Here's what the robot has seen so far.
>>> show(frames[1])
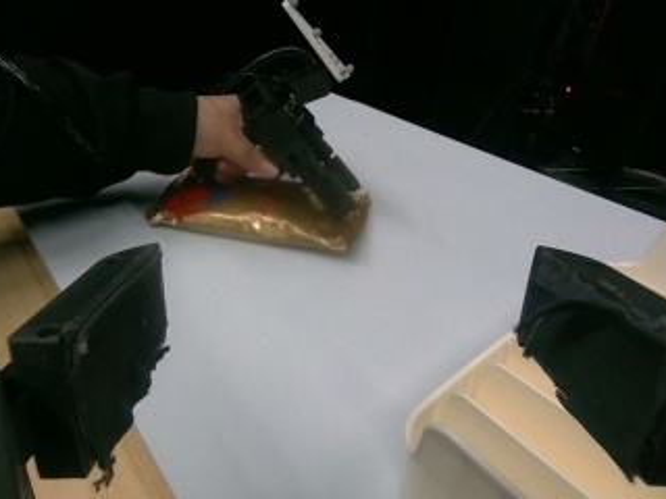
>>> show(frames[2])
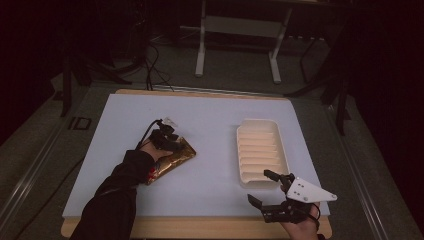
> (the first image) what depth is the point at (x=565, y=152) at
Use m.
2.033 m
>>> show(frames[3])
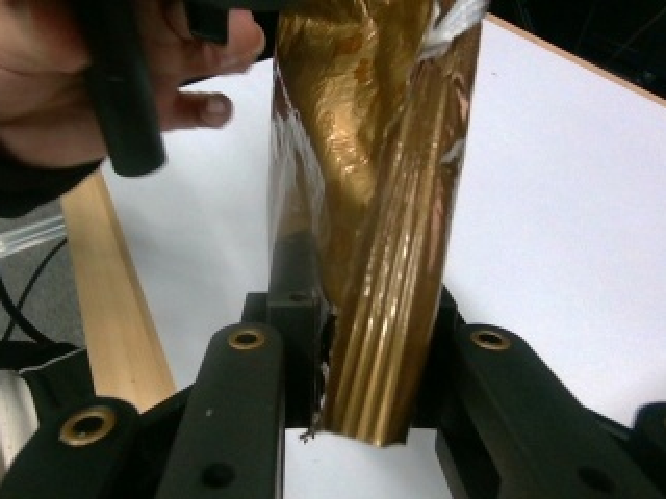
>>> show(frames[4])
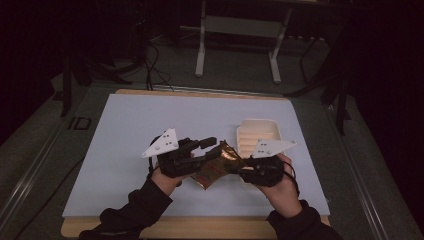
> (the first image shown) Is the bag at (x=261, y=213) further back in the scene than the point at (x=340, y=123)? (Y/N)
N
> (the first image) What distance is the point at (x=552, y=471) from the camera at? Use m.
0.181 m
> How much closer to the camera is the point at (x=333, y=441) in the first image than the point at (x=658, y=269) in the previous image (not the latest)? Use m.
0.083 m
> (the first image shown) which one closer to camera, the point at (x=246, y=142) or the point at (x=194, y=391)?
The point at (x=194, y=391)
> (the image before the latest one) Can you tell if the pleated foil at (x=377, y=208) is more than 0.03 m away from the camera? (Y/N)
Y
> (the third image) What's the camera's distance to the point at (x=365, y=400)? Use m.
0.074 m
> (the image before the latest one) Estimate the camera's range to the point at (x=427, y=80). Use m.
0.079 m
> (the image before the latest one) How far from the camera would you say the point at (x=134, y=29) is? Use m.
0.159 m
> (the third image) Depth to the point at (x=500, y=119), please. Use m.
0.452 m
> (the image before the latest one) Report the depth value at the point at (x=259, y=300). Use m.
0.094 m
